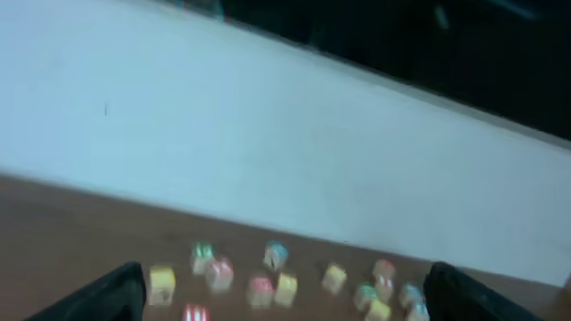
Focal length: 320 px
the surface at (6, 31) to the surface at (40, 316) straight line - 65.9 cm
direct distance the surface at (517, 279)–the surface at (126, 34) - 112.0 cm
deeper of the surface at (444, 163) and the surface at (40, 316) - the surface at (444, 163)
